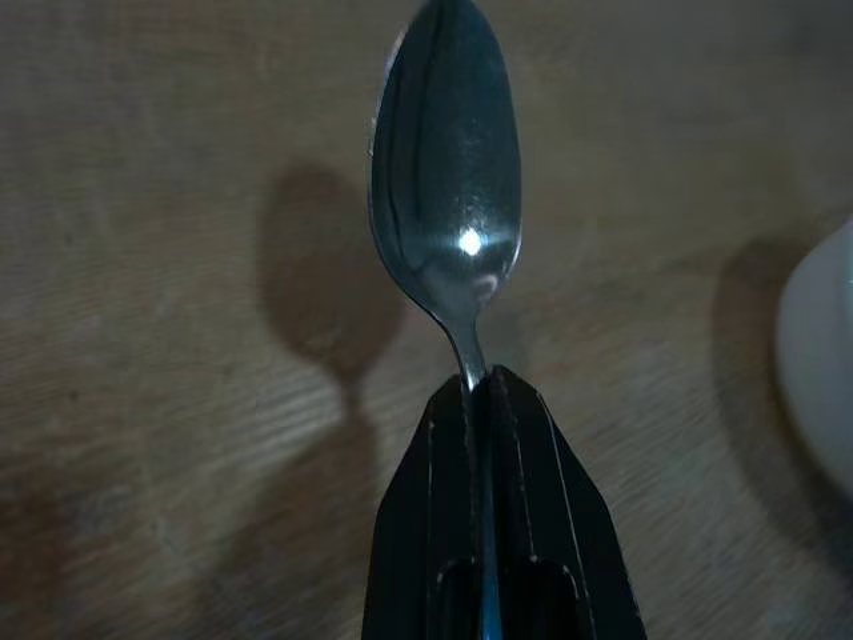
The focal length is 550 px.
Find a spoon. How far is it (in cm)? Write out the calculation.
Position in the image: (445, 174)
Edges: (369, 200), (518, 197)
Span in the image = √((518 − 369)² + (200 − 197)²) = 149 px
Physical span ≈ 3.0 cm
Depth = focal length × physical span / span in the image = 550 × 3.0 / 149 = 11.1 cm
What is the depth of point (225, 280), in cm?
13.4
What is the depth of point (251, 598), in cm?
11.5
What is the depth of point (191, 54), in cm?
14.7
